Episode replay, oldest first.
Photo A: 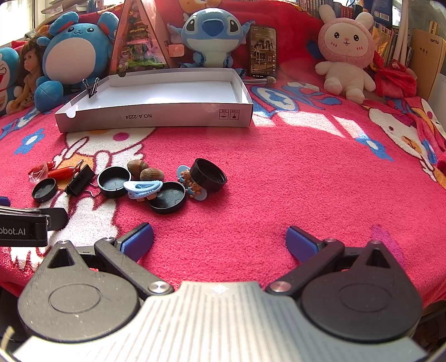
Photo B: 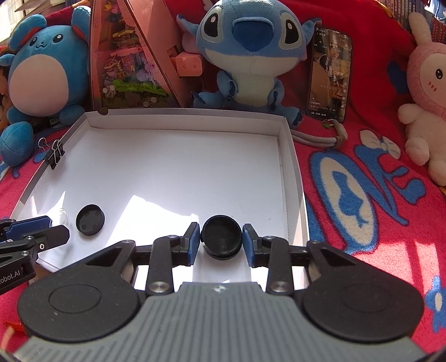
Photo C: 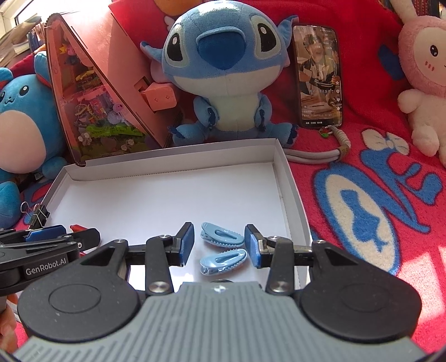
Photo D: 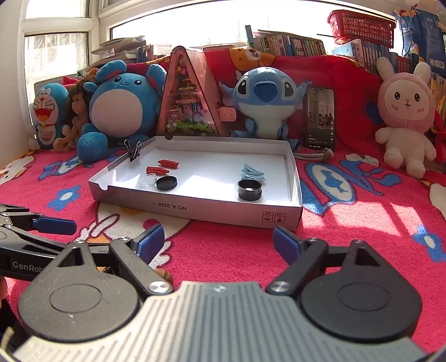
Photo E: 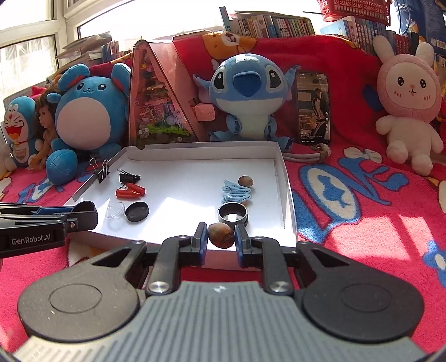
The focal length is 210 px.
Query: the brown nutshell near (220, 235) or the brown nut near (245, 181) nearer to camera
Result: the brown nutshell
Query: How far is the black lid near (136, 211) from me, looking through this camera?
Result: approximately 10.2 inches
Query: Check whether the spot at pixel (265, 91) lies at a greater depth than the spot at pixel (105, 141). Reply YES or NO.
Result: NO
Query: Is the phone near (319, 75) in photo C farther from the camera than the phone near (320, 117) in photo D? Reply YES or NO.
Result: NO
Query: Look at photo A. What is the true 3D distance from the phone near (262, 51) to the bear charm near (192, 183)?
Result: approximately 18.8 inches
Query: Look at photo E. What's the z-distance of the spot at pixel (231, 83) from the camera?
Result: approximately 12.9 inches
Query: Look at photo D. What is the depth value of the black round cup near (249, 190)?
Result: approximately 10.8 inches
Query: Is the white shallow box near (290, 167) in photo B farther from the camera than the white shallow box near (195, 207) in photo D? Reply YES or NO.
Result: NO
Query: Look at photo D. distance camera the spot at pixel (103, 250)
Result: approximately 3.1 inches
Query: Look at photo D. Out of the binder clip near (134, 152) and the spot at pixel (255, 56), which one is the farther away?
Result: the spot at pixel (255, 56)
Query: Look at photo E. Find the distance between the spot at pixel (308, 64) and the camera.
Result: approximately 14.8 inches
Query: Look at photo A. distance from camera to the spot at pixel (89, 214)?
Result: approximately 6.0 inches
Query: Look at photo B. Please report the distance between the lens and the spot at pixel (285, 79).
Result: approximately 11.9 inches
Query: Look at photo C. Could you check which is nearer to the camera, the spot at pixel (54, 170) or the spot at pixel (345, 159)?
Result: the spot at pixel (345, 159)
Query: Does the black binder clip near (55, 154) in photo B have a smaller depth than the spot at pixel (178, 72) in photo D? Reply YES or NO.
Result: YES
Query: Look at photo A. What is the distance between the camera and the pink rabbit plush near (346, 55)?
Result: approximately 15.7 inches
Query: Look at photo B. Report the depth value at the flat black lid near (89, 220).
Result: approximately 7.0 inches
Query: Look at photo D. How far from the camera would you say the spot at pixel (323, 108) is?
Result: approximately 17.7 inches
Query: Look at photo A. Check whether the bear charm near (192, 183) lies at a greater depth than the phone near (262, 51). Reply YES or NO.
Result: NO
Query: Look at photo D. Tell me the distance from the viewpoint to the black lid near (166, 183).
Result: approximately 12.5 inches
